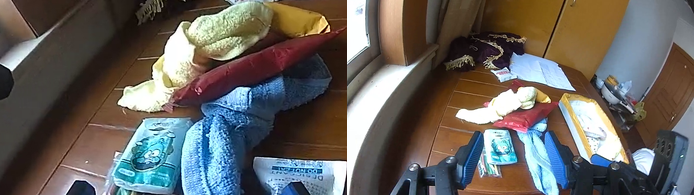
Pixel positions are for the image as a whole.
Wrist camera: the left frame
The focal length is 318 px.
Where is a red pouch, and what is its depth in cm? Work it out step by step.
Location: (259, 66)
Endpoints: (250, 54), (261, 82)
Size in pixels = √((261 - 250)² + (82 - 54)²) = 30 px
Real size ≈ 2.5 cm
Depth = focal length · real size / size in pixels = 318 · 2.5 / 30 = 26.5 cm
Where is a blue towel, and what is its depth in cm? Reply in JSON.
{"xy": [209, 179], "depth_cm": 20.5}
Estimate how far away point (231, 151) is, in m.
0.21
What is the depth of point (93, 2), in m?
0.50
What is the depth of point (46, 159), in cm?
36.3
